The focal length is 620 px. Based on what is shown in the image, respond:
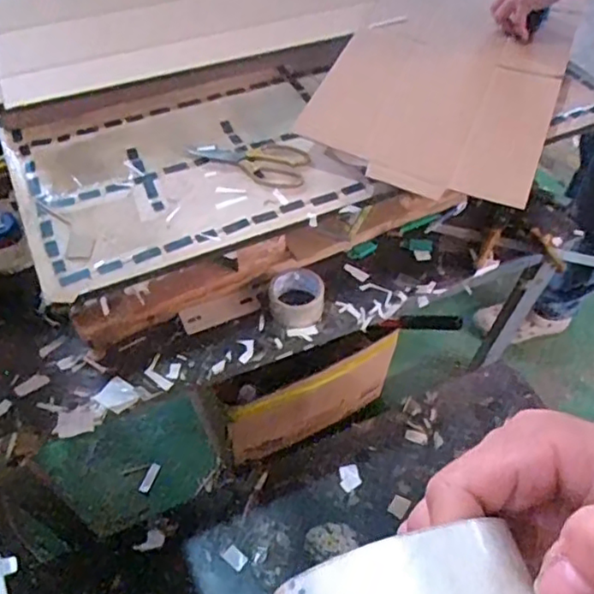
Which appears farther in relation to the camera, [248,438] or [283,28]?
[248,438]

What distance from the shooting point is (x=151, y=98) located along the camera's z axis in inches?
42.99

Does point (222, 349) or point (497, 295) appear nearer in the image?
point (222, 349)

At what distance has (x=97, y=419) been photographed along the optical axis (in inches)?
37.28

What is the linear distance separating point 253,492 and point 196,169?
29.72 inches

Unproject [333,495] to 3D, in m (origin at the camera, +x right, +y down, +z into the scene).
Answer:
(0.082, 0.447, 1.389)

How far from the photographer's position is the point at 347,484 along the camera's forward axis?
55.07 inches

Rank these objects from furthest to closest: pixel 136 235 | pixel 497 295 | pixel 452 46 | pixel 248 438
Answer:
pixel 497 295
pixel 248 438
pixel 452 46
pixel 136 235

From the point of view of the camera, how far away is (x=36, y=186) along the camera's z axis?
0.980m

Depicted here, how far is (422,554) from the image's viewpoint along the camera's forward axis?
18.6 centimetres

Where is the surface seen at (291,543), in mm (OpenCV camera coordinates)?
(-12, 531, 1335)

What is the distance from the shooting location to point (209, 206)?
95.4 centimetres

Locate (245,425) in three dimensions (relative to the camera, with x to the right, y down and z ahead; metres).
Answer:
(-0.120, 0.298, 1.433)

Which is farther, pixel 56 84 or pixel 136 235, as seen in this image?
pixel 56 84

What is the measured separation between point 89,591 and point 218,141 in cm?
90.3

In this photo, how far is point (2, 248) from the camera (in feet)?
3.752

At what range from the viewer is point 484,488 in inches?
8.20

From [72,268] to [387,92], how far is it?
0.649 metres

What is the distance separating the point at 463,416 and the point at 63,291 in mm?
1039

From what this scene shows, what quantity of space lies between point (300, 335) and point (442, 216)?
1.298ft

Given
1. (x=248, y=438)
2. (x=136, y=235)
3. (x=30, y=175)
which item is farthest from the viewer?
(x=248, y=438)

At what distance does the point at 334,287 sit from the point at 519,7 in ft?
1.967

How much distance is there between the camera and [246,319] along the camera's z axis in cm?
105.0
